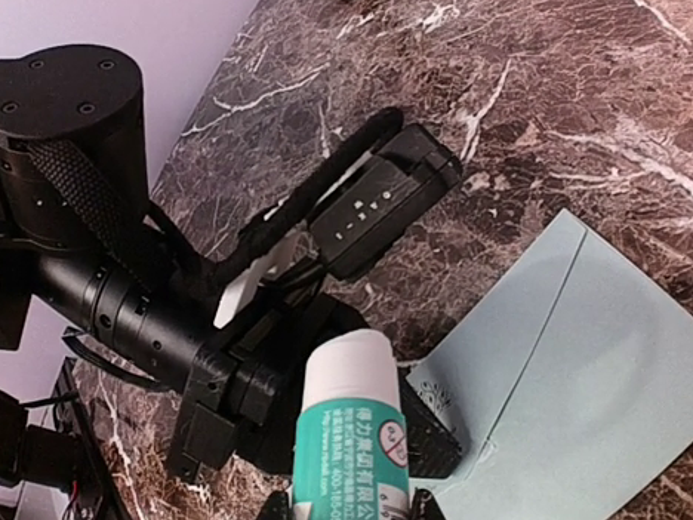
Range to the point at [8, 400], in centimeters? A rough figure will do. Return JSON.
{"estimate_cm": 41}

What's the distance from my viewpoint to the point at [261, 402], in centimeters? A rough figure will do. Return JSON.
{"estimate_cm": 15}

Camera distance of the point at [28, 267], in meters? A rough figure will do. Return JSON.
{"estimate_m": 0.19}

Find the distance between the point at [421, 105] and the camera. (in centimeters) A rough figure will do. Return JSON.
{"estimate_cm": 31}

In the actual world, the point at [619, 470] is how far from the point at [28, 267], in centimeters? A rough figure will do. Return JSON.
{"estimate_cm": 25}

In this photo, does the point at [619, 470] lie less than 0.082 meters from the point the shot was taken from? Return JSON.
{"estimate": false}

